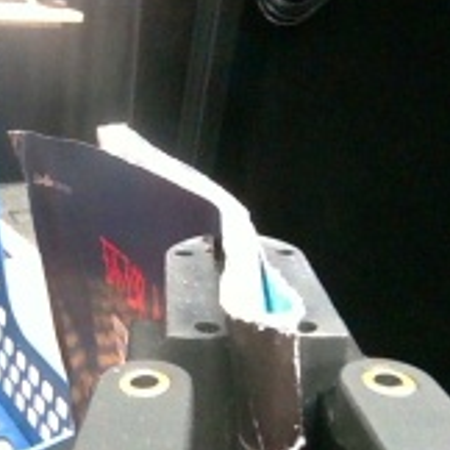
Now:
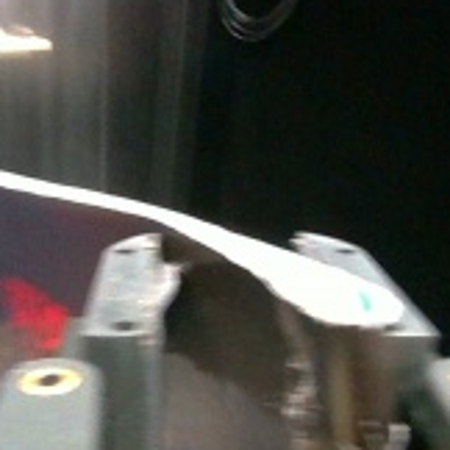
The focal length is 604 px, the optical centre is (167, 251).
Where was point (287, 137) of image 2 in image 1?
[315, 125]
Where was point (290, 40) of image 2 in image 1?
[325, 26]
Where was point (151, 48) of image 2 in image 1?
[184, 27]
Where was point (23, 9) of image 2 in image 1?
out of view
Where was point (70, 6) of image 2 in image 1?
out of view
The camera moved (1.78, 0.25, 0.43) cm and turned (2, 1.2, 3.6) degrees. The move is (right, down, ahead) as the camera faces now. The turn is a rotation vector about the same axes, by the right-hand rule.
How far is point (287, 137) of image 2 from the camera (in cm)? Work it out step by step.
Match in image 1: (315, 125)
Lens distortion: small
Without the rotation = (315, 125) rotated by (-2, -1.2, -3.6) degrees = (293, 139)
Shift in x = 293 − 287 = 6 px, too small to triangulate
Depth ≈ 144.4 cm
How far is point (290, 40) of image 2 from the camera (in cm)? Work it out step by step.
Match in image 1: (325, 26)
Lens distortion: small
Without the rotation = (325, 26) rotated by (-2, -1.2, -3.6) degrees = (296, 42)
Shift in x = 296 − 290 = 6 px, too small to triangulate
Depth ≈ 137.7 cm
